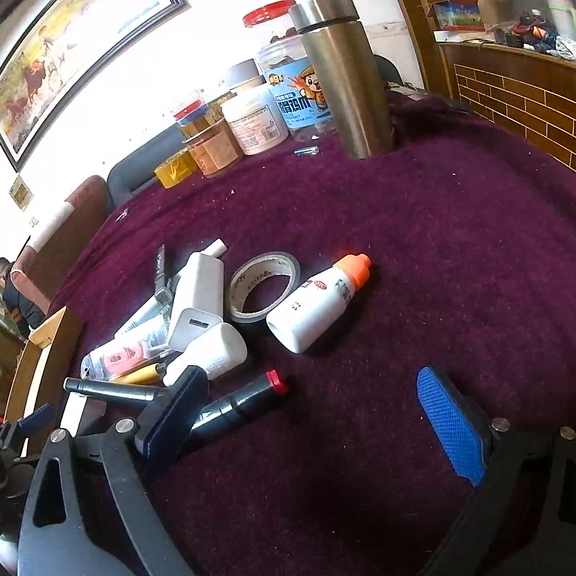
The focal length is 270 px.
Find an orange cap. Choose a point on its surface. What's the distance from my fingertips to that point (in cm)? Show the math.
Where the fingertips would meet: pixel (313, 366), depth ≈ 12.9 cm
Orange cap: pixel (355, 270), depth ≈ 15.1 cm
Forward = object depth - fingertip depth = 15.1 - 12.9 = 2.2 cm
Right of the fingertips ≈ 2.4 cm
Down from the fingertips ≈ -4.8 cm
Distance = √(forward² + right² + down²) = √(2.2² + 2.4² + (-4.8)²) = 5.8 cm
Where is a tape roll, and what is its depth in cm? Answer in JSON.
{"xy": [261, 285], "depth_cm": 19.5}
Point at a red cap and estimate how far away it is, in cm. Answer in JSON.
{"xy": [276, 382], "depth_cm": 12.9}
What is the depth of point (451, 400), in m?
0.080
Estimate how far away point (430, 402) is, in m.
0.097
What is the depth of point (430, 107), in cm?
26.6
